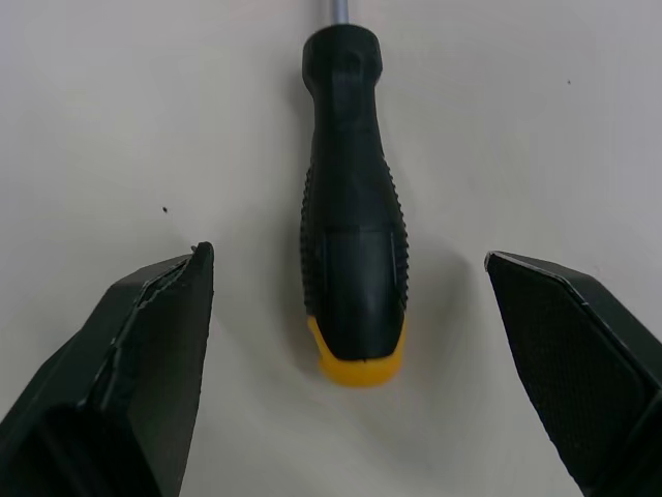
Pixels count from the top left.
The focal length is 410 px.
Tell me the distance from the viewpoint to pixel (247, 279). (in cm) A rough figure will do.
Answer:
11 cm
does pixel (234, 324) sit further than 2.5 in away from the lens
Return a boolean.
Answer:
True
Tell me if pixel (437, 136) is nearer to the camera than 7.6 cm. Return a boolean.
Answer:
False
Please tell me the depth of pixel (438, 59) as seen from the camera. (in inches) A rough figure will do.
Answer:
4 in
